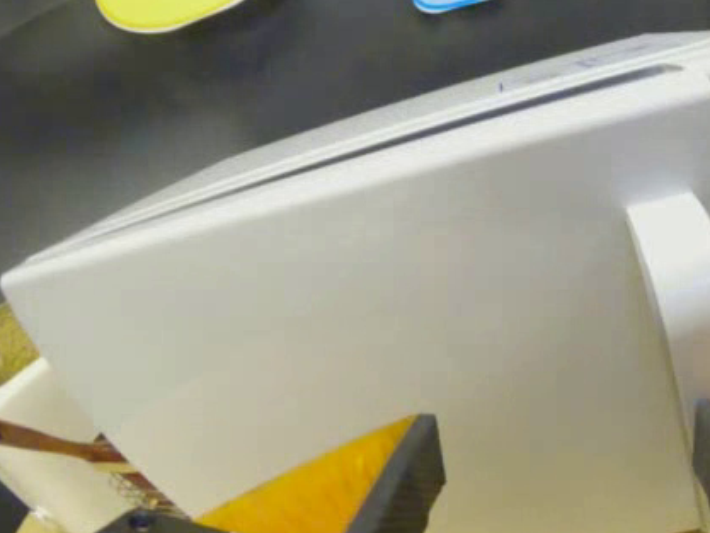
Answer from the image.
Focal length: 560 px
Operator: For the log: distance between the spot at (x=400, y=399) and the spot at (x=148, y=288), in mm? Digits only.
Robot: 109
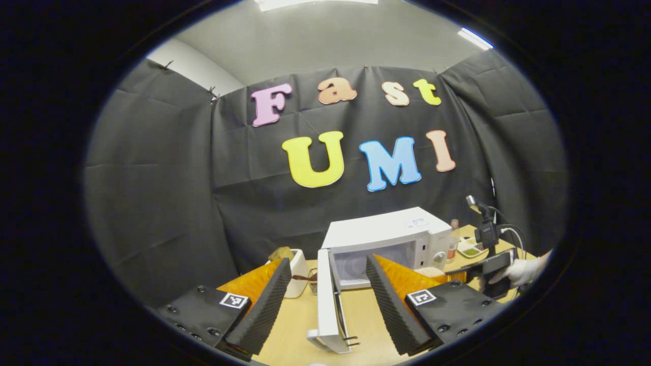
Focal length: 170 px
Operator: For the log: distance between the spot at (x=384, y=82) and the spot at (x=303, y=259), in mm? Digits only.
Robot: 1364
